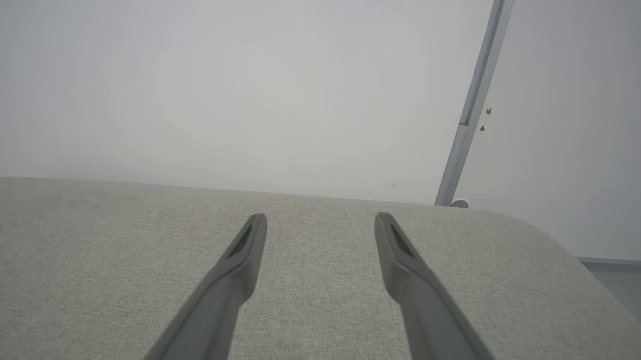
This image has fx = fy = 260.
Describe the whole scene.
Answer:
Two grey gripper fingers reach over a wide, grey-beige surface with a fabric-like look. Behind it is a plain pale wall, with a slanted grey strip on the right. Nothing is held between the fingers.
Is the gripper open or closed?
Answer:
It's open.
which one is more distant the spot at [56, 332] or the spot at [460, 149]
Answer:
The spot at [460, 149].
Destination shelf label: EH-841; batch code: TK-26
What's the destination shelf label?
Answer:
EH-841
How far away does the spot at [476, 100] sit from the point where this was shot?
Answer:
Approximately 20.7 in.
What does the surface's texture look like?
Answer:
Fine, speckled, fabric-like
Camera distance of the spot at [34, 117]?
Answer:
Approximately 20.7 in.
